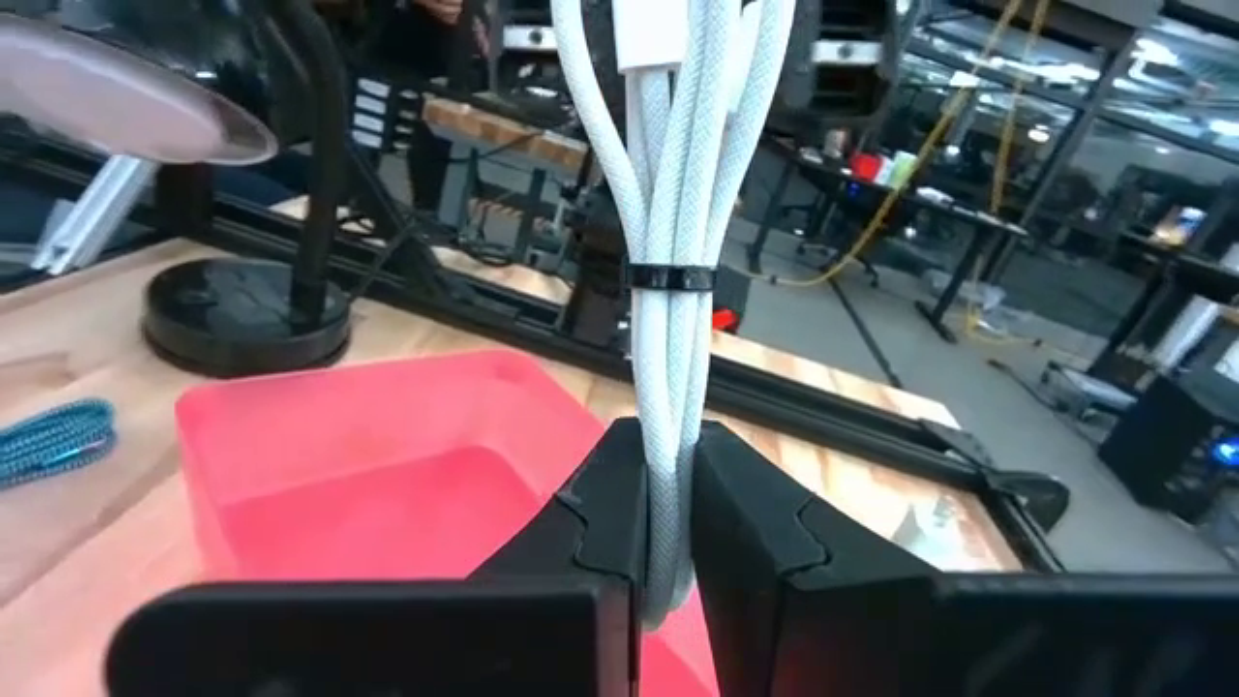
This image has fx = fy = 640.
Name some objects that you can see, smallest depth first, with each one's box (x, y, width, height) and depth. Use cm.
1. black desk lamp: [0, 0, 350, 378], 24.4 cm
2. teal braided cable: [0, 399, 116, 91], 29.8 cm
3. pink plastic bin: [176, 350, 540, 347], 37.1 cm
4. black computer tower: [1098, 370, 141, 153], 262.8 cm

